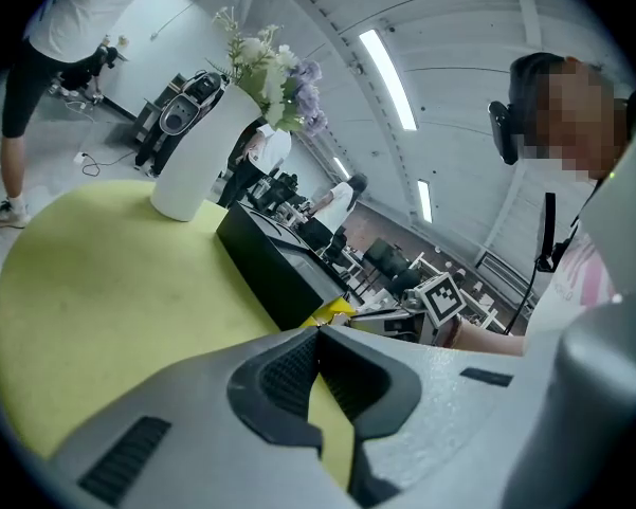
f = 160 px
### What is the true 3D distance from the spot at column 250, row 226 to the white vase @ column 197, row 153, in millimetres? No need to be exact.
148

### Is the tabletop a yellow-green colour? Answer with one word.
Yes

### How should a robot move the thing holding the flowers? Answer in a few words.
Grip gently and keep it upright

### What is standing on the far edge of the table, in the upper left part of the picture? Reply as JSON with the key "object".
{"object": "white vase with flowers"}

